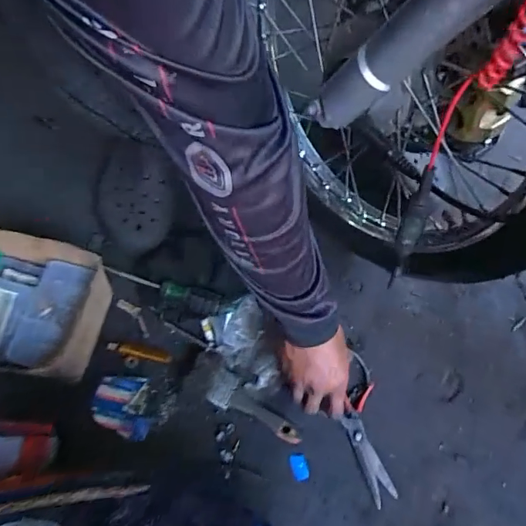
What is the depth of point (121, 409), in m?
0.55
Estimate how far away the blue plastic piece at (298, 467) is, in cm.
54.7
